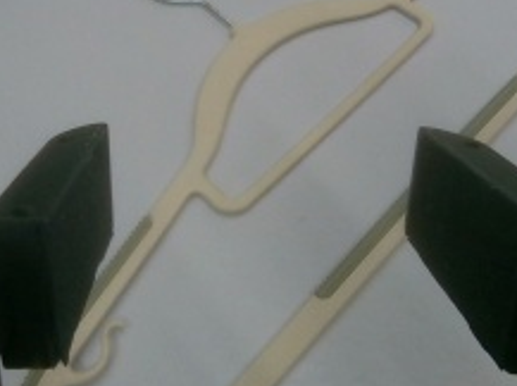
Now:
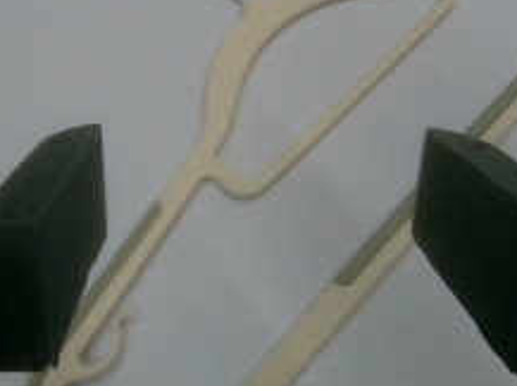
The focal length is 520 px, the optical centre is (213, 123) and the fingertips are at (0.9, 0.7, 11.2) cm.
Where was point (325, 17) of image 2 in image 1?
[310, 42]
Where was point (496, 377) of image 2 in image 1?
[473, 381]
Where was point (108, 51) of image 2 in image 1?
[102, 69]
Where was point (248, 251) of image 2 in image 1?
[234, 264]
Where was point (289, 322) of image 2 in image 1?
[270, 333]
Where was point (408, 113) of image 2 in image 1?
[389, 132]
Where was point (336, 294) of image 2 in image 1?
[315, 306]
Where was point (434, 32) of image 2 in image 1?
[414, 56]
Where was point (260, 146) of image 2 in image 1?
[247, 164]
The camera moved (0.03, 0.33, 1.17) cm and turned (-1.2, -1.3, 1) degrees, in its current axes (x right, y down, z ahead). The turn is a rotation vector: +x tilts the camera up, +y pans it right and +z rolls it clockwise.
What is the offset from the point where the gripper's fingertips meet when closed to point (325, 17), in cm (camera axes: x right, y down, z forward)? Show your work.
Match in image 1: (310, 42)
Lens distortion: small, but the shift is too small to rely on once the turn is undone
Depth ≈ 25.8 cm
Right of the camera = (x - centre x) · depth / focal length = (325 - 213) · 25.8 / 520 = 5.6 cm
Down from the camera = (y - centre y) · depth / focal length = (17 - 123) · 25.8 / 520 = -5.3 cm
From the fingertips = (right, down, depth) - fingertips = (5.6, -5.3, 25.8) - (0.9, 0.7, 11.2) = (4.7, -6.0, 14.6) cm
Is that point where the fingertips would close? no
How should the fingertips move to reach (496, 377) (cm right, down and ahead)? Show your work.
Match in image 1: (473, 381)
Lens distortion: too large to triangulate
Depth ≈ 17.7 cm
Right of the camera = (x - centre x) · depth / focal length = (496 - 213) · 17.7 / 520 = 9.6 cm
Down from the camera = (y - centre y) · depth / focal length = (377 - 123) · 17.7 / 520 = 8.6 cm
From the fingertips = (right, down, depth) - fingertips = (9.6, 8.6, 17.7) - (0.9, 0.7, 11.2) = (8.7, 7.9, 6.5) cm
Is that point where the fingertips would close? no
